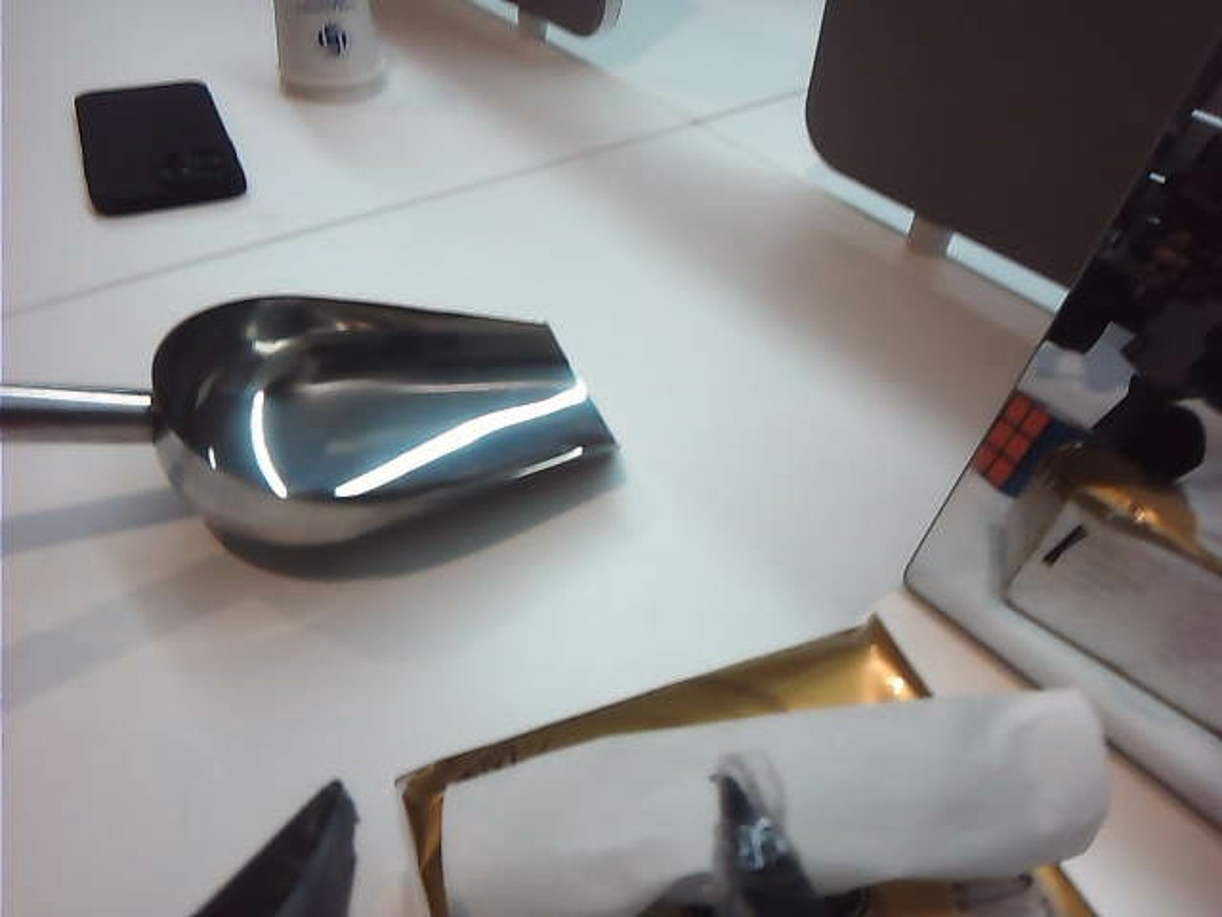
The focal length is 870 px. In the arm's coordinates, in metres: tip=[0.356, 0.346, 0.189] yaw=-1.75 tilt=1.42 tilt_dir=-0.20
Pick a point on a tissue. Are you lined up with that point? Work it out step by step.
Tissue: at (821, 791)
Going straight down, the gripper lands: below the image
Offset right in the image ≈ 0.048 m
Offset up in the image ≈ 0.030 m
Image right, in the arm's axes = (cos(yaw), sin(yaw)) = (cos(-1.75), sin(-1.75)) = (-0.178, -0.984)
Image up, in the arm's axes = (-sin(yaw), cos(yaw)) = (0.984, -0.178)
Move = offset right · image right + offset up · image up = 0.048 · (-0.178, -0.984) + 0.030 · (0.984, -0.178) = (0.021, -0.053) m
New position = tip + move = (0.356, 0.346) + (0.021, -0.053) = (0.377, 0.293) m
Distance to move = √(0.021² + (-0.053)²) = 0.057 m
Lined up (within 0.02 m)? 0.057 ≥ 0.02, so no
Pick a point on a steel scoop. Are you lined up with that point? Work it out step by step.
Steel scoop: at (365, 423)
Going straight down, the gripper lands: below the image
Offset right in the image ≈ -0.083 m
Offset up in the image ≈ 0.213 m
Image right, in the arm's axes = (cos(yaw), sin(yaw)) = (cos(-1.75), sin(-1.75)) = (-0.178, -0.984)
Image up, in the arm's axes = (-sin(yaw), cos(yaw)) = (0.984, -0.178)
Move = offset right · image right + offset up · image up = -0.083 · (-0.178, -0.984) + 0.213 · (0.984, -0.178) = (0.224, 0.044) m
New position = tip + move = (0.356, 0.346) + (0.224, 0.044) = (0.580, 0.390) m
Distance to move = √(0.224² + 0.044²) = 0.228 m
Lined up (within 0.02 m)? 0.228 ≥ 0.02, so no
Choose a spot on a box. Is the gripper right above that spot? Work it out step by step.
Box: at (825, 673)
Going straight down, the gripper lands: below the image
Offset right in the image ≈ 0.068 m
Offset up in the image ≈ 0.085 m
Image right, in the arm's axes = (cos(yaw), sin(yaw)) = (cos(-1.75), sin(-1.75)) = (-0.178, -0.984)
Image up, in the arm's axes = (-sin(yaw), cos(yaw)) = (0.984, -0.178)
Move = offset right · image right + offset up · image up = 0.068 · (-0.178, -0.984) + 0.085 · (0.984, -0.178) = (0.072, -0.082) m
New position = tip + move = (0.356, 0.346) + (0.072, -0.082) = (0.428, 0.264) m
Distance to move = √(0.072² + (-0.082)²) = 0.109 m
Lined up (within 0.02 m)? 0.109 ≥ 0.02, so no
